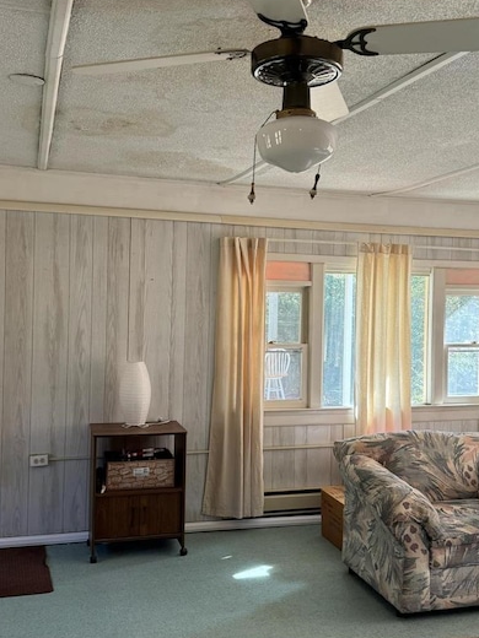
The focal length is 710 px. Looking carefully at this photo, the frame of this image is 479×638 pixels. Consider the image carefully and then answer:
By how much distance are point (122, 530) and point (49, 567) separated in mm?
477

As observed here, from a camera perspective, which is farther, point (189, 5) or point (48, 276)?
point (48, 276)

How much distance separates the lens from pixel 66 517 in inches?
190

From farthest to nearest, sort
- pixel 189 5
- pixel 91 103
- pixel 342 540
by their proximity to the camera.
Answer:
pixel 342 540, pixel 91 103, pixel 189 5

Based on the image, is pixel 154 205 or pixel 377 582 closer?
pixel 377 582

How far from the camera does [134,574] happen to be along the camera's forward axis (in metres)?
4.23

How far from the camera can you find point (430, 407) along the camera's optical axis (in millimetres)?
5718

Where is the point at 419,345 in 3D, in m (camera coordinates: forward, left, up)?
(5.72, -1.47, -0.22)

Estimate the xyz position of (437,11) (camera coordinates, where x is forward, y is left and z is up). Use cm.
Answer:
(202, -57, 88)

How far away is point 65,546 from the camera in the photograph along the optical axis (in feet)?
15.5

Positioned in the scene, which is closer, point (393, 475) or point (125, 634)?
point (125, 634)

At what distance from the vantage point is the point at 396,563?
3.62m

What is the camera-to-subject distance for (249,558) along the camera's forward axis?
14.9 feet

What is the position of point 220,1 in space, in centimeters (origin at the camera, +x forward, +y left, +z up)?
(199, 5, 89)

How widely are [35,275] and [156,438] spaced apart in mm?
1393

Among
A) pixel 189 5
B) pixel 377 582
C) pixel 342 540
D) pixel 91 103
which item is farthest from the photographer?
pixel 342 540

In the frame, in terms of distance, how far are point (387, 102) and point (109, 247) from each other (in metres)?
2.51

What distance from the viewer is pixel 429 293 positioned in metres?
5.73

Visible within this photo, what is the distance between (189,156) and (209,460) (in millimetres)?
2189

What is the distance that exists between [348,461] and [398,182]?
192cm

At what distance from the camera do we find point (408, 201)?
5.60 m

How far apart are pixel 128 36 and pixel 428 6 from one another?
922mm

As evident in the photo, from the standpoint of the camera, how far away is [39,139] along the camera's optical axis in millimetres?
3782
